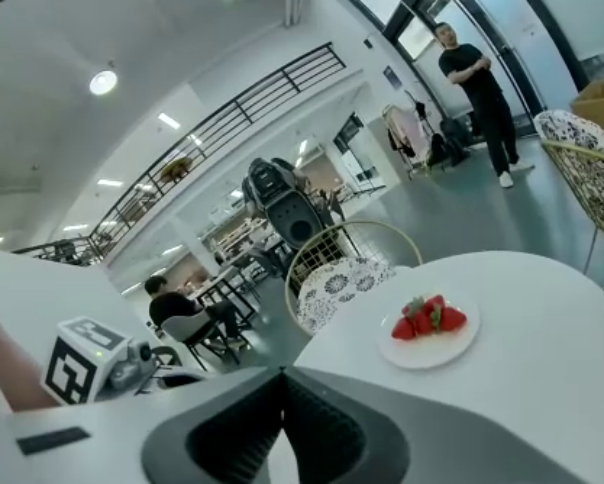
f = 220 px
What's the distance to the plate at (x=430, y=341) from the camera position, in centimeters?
That's 24.6 cm.
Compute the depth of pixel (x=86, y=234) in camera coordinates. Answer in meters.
The camera is 4.346 m from pixel (x=86, y=234).
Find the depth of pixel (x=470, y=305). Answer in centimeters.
Around 25.6 cm.
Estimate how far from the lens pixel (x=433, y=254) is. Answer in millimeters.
About 1783 mm from the camera.
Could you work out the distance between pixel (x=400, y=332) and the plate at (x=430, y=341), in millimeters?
Best guess: 42 mm.
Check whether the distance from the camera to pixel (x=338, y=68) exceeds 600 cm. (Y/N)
N
